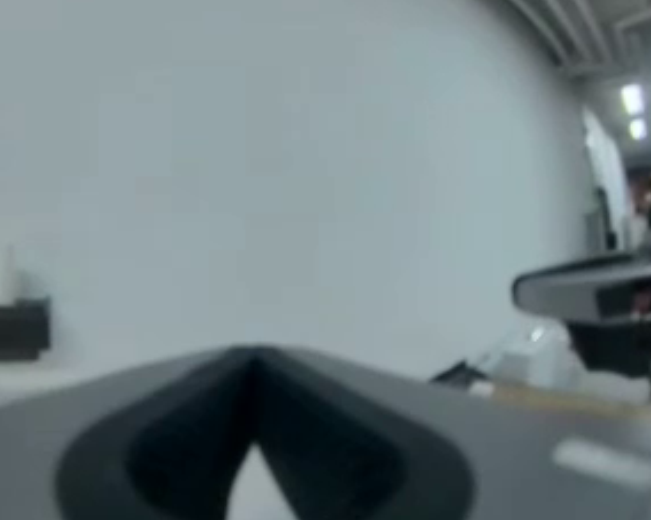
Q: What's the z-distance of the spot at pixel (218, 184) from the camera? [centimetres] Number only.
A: 65.6
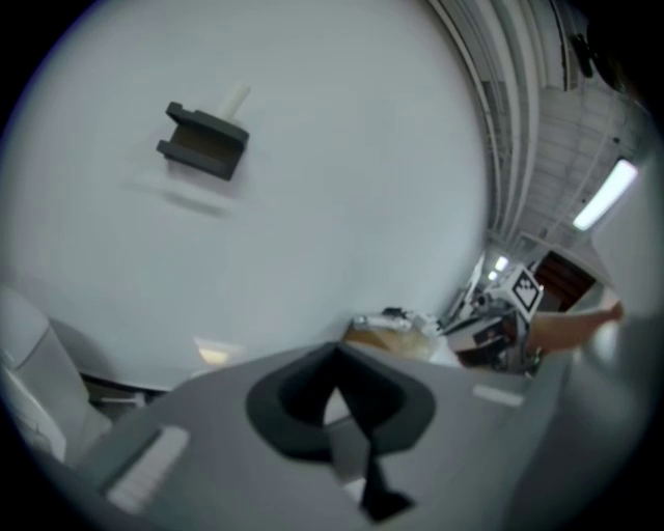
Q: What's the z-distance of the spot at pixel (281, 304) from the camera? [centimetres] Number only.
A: 54.6
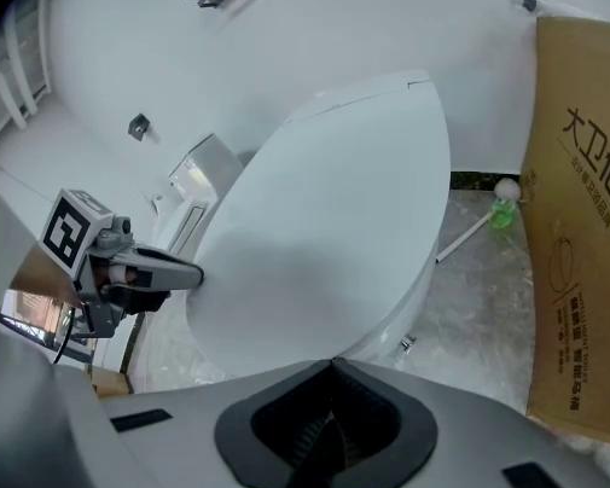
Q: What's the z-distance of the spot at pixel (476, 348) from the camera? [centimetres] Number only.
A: 30.4
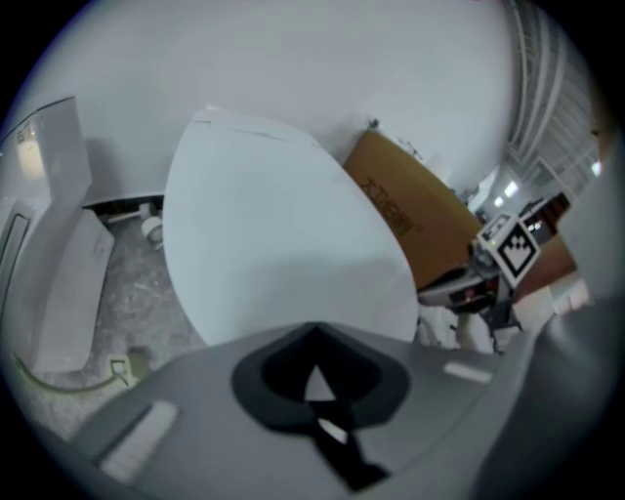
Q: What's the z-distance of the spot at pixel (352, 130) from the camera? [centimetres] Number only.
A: 63.5
